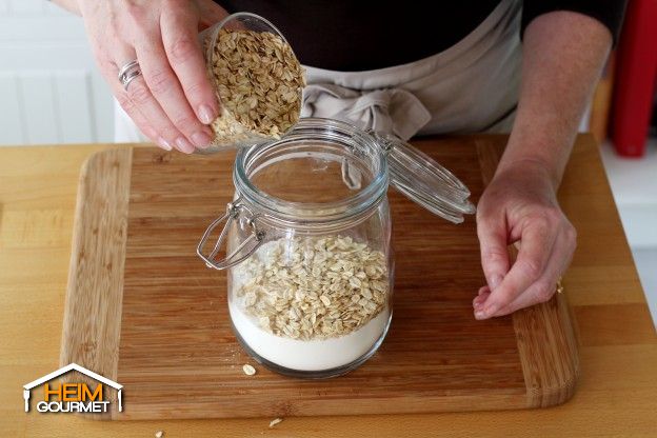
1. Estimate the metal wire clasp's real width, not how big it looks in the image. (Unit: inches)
1.3 inches
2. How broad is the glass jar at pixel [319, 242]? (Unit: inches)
4.7 inches
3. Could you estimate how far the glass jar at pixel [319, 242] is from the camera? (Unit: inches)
38.1 inches
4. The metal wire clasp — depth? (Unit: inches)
38.4 inches
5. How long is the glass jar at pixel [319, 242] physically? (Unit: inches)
6.8 inches
